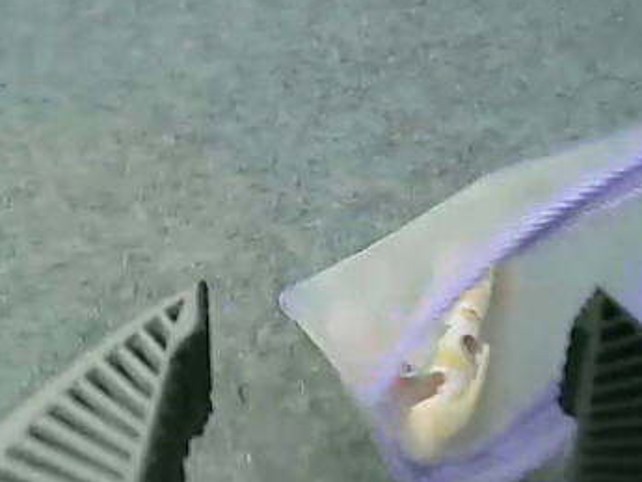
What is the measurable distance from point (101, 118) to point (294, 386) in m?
0.196

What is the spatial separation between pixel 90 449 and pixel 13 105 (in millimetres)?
412

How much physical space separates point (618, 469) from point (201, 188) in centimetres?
35.5

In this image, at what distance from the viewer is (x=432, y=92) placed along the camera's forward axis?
1.598ft

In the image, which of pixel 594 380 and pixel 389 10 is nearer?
pixel 594 380

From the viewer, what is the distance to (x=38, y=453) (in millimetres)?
93

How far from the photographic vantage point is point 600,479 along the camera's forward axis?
9.5 cm

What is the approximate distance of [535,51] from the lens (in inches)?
20.19

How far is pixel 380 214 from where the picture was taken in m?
0.429

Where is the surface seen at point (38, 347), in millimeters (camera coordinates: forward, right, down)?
(373, -126, 47)

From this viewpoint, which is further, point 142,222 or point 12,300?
point 142,222

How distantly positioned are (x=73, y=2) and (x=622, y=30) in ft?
1.143

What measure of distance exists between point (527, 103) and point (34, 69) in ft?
0.949

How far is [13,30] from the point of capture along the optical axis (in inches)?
19.88

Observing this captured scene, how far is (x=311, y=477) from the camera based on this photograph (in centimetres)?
34.5

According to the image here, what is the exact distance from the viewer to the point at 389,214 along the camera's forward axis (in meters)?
0.429

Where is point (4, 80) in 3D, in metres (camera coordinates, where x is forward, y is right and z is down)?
(0.477, -0.184, -0.093)

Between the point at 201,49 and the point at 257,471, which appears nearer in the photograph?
the point at 257,471

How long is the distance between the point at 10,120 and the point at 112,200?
0.285 feet

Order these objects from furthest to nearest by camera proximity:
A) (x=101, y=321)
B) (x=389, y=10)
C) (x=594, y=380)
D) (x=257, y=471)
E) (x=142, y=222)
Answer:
(x=389, y=10) → (x=142, y=222) → (x=101, y=321) → (x=257, y=471) → (x=594, y=380)

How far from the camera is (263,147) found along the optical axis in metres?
0.454

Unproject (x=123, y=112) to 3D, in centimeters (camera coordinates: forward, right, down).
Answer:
(46.6, -11.2, -7.2)

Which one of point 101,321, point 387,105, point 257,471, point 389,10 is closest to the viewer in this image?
point 257,471
